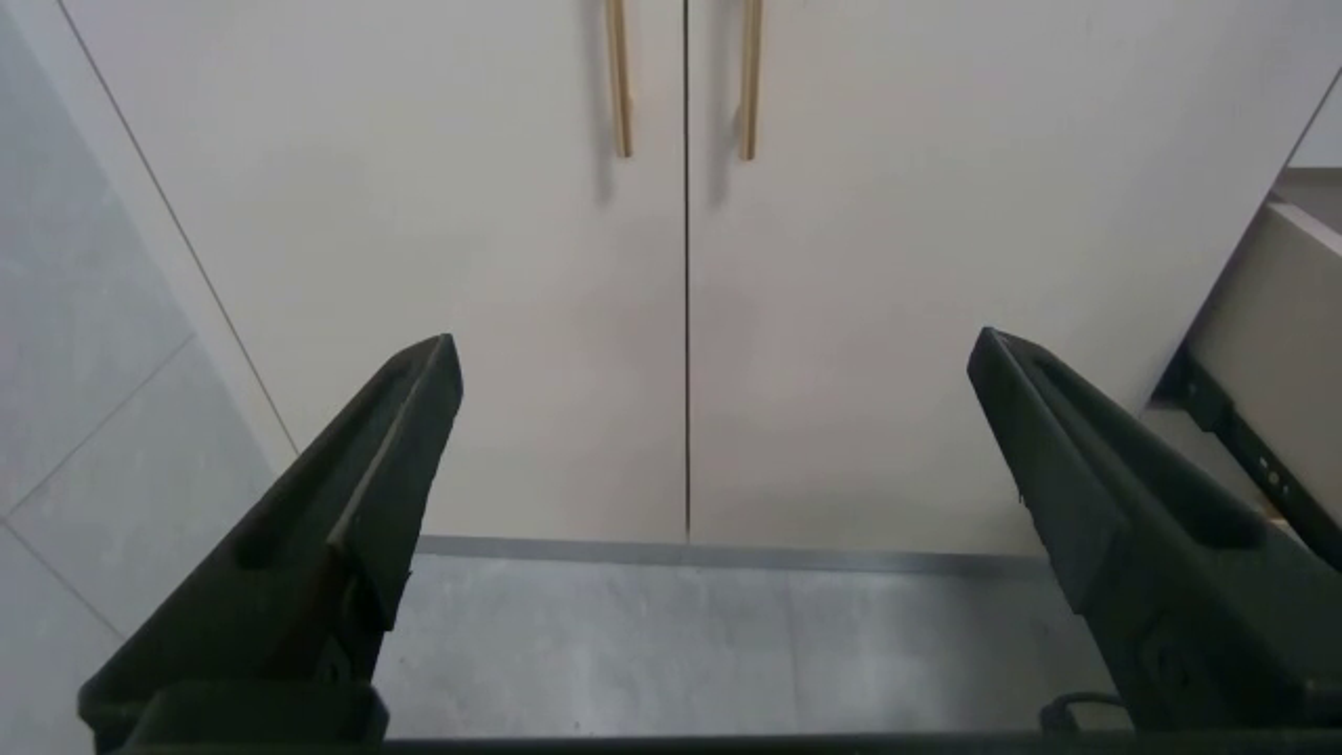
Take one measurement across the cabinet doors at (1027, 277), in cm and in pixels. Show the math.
Actual span ≈ 41.5 cm
Endpoints: (690, 277), (1217, 277)
Apparent span = 1217 - 690 = 527 px
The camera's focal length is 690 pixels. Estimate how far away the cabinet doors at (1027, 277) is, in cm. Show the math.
Distance = focal length · actual span / apparent span = 690 · 41.5 / 527 = 54.3 cm
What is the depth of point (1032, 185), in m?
0.498
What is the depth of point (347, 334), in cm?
61.8
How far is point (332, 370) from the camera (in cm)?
64.6
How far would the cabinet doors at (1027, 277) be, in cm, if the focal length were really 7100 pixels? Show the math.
Distance = focal length · actual span / apparent span = 7100 · 41.5 / 527 = 559.1 cm
